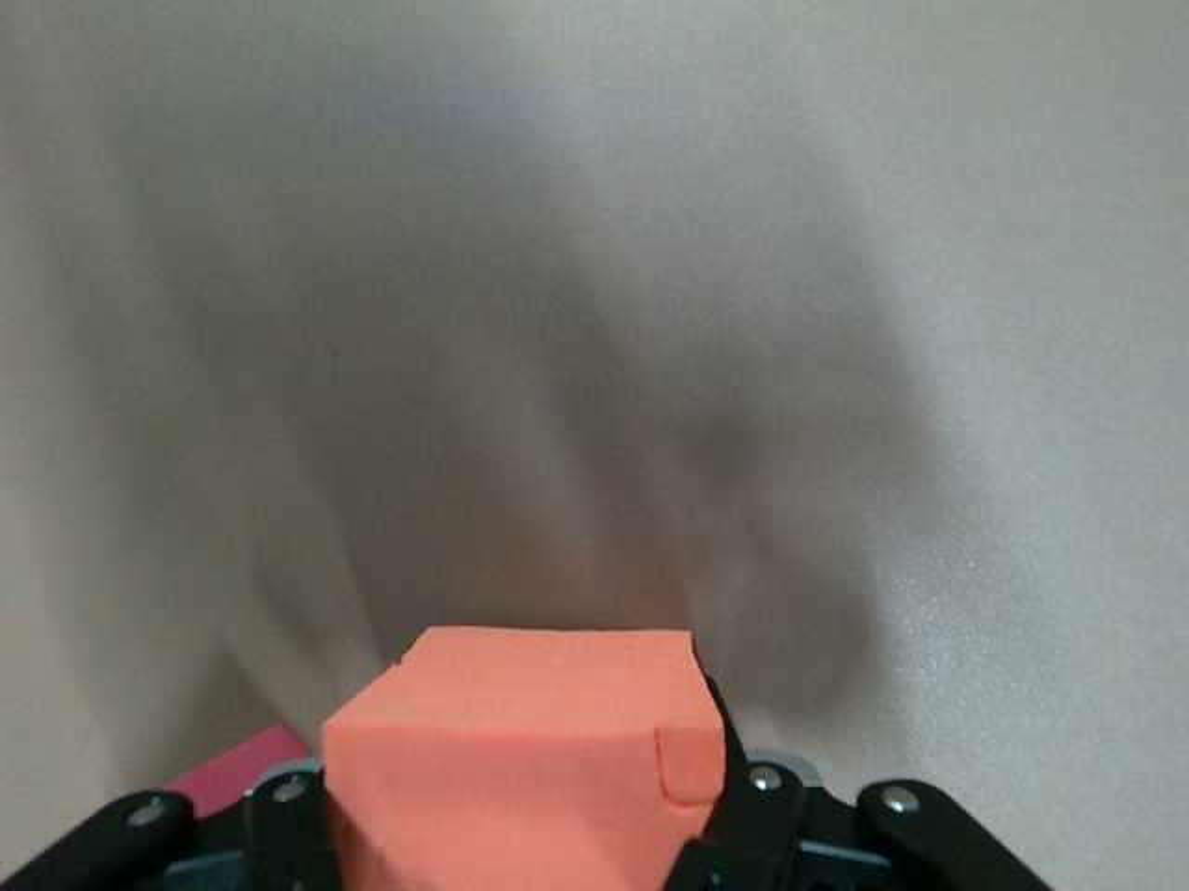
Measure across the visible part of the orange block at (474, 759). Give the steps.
Physical span ≈ 6.0 cm
Edges: (326, 759), (723, 759)
Span in pixels = 723 − 326 = 397 px
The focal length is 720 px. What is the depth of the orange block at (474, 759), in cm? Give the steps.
Distance = focal length × physical span ÷ span in pixels = 720 × 6.0 ÷ 397 = 10.9 cm
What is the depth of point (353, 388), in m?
0.175
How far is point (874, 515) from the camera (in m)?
0.148
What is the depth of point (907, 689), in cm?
14.7
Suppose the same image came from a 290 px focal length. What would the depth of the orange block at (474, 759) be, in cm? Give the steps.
Distance = focal length × physical span ÷ span in pixels = 290 × 6.0 ÷ 397 = 4.4 cm
